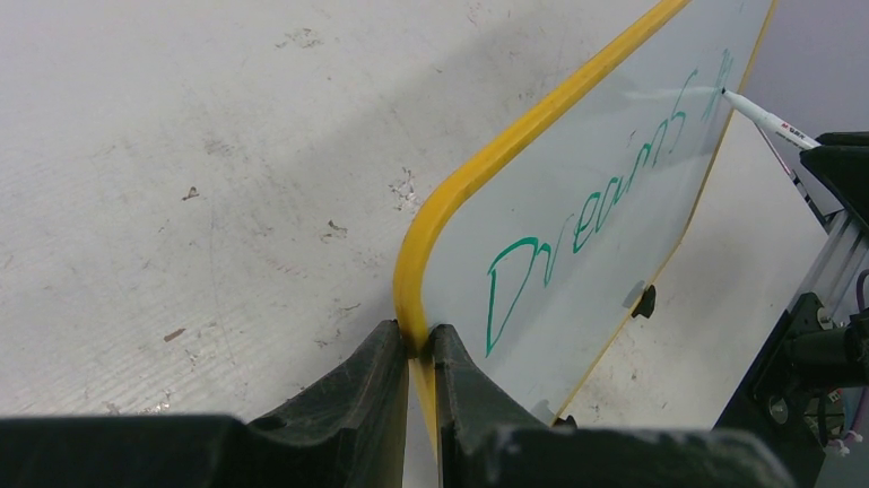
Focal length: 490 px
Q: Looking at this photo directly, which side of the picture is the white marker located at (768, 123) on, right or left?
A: Right.
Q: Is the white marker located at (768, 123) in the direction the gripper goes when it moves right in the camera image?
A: Yes.
